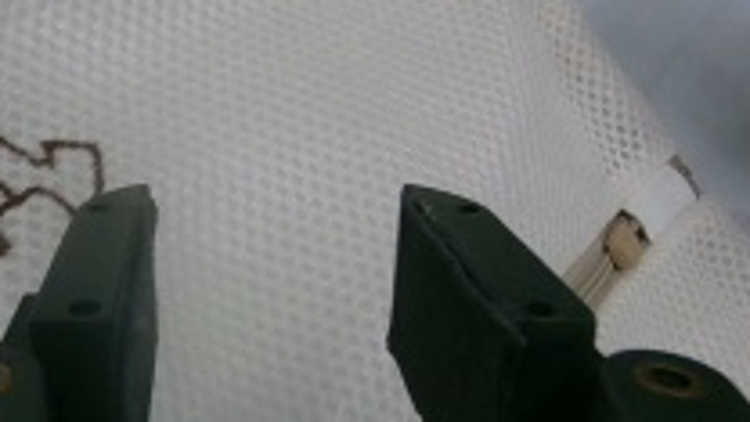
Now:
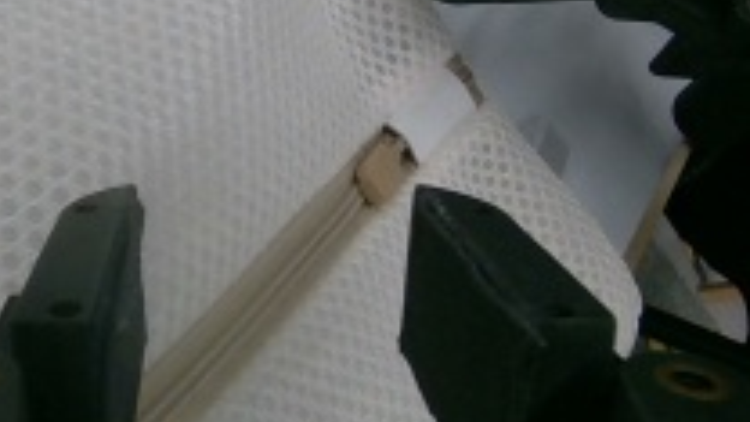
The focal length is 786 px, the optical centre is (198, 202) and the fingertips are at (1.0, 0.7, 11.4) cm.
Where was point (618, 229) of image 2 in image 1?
out of view
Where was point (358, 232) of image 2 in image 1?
[611, 290]
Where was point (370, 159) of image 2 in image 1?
[615, 233]
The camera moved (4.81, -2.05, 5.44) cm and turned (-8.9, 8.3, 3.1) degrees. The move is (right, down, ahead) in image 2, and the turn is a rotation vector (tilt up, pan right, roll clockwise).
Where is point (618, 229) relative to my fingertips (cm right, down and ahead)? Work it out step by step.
In image 1: out of view, so can't triangulate
Estimated depth ≈ 24.9 cm
Right of the camera = (x - centre x) · depth / focal length = (618 - 198) · 24.9 / 786 = 13.3 cm
Down from the camera = (y - centre y) · depth / focal length = (229 - 202) · 24.9 / 786 = 0.9 cm
Offset = (right, down, depth) - fingertips = (13.3, 0.9, 24.9) - (1.0, 0.7, 11.4) = (12.3, 0.2, 13.5) cm
Between the fingers? no
